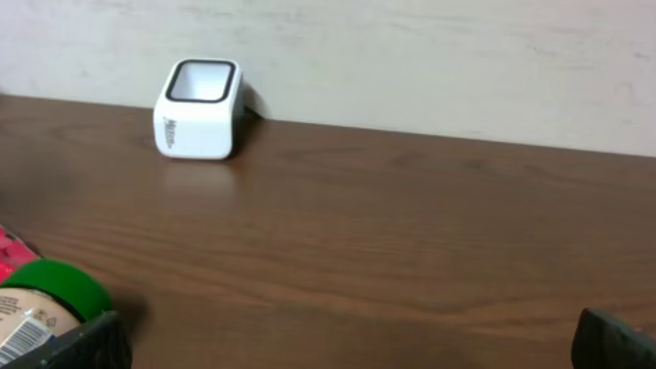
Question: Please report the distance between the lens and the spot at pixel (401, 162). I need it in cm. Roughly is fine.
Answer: 52 centimeters or so.

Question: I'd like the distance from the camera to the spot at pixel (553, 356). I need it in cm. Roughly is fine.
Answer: Approximately 29 centimeters.

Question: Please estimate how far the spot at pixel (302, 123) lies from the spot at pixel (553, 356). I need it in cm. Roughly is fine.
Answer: ~43 centimeters

